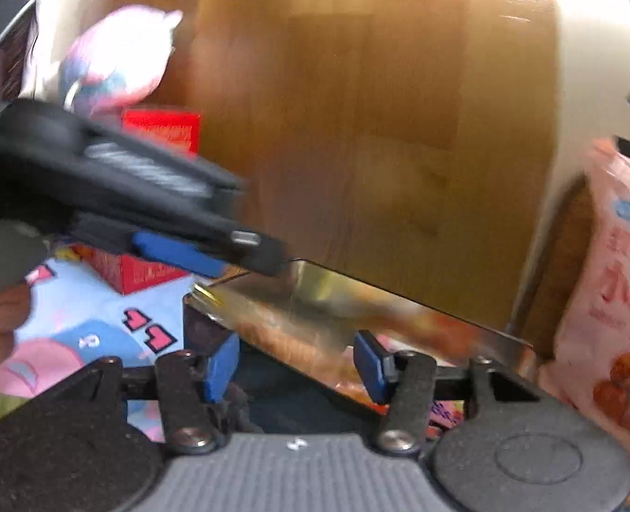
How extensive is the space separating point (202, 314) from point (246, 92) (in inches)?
10.76

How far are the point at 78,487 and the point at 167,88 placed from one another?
47.8 centimetres

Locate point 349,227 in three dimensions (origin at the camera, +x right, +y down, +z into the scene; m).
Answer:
(0.035, -0.028, 0.343)

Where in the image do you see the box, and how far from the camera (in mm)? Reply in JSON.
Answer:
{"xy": [419, 311], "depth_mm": 229}

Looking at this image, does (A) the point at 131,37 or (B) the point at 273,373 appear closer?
(B) the point at 273,373

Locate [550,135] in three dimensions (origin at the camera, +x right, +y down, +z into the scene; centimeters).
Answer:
(19.3, -9.6, 22.0)

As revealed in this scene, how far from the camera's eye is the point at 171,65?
1.266 feet

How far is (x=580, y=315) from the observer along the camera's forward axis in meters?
0.208

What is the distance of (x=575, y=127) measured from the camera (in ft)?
0.727

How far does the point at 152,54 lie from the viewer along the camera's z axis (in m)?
0.315

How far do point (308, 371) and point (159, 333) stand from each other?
0.184 m

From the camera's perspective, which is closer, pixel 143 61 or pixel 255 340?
pixel 255 340

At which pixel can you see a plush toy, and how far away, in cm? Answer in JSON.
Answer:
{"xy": [117, 60], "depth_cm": 28.3}

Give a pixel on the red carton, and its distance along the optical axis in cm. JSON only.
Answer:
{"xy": [159, 129], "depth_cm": 30.0}

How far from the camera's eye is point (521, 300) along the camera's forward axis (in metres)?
0.290

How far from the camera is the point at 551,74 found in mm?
204

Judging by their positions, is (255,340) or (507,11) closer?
(255,340)

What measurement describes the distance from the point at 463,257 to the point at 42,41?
865mm

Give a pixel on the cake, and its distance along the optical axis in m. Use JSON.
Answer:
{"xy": [298, 329], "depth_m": 0.172}

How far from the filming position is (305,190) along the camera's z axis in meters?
0.351

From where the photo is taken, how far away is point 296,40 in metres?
0.302
